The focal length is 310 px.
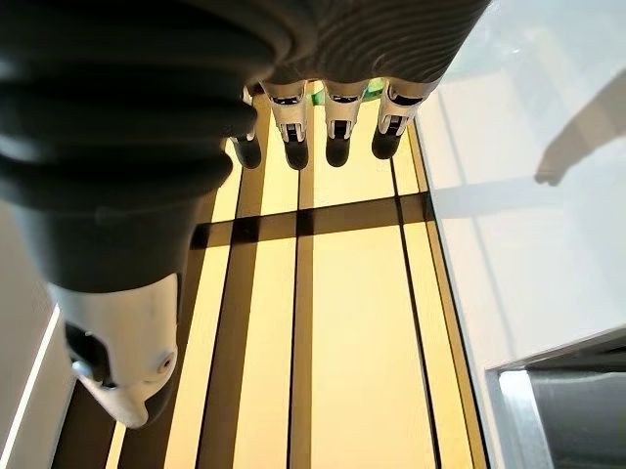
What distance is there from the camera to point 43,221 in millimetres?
50

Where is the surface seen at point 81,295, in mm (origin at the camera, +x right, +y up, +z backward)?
(-39, -8, -56)

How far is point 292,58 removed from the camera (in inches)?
2.57

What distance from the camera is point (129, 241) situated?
2.19 inches

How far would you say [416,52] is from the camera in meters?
0.077

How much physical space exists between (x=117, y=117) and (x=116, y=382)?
52 mm

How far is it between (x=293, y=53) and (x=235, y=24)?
0.016m

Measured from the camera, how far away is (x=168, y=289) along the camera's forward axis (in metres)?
0.064

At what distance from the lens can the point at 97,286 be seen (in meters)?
0.056

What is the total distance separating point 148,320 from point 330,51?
0.076 metres

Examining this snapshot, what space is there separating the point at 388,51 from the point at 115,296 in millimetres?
83

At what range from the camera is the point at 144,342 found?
2.52 inches

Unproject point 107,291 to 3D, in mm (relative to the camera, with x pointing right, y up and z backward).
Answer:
(-35, -8, -57)

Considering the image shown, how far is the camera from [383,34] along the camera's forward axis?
7.2 centimetres

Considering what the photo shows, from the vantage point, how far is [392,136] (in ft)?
0.466

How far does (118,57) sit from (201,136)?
1.6 cm

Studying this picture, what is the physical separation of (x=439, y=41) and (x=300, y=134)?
3.37 inches

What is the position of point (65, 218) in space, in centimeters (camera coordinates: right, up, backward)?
(-3.8, 0.5, -5.0)
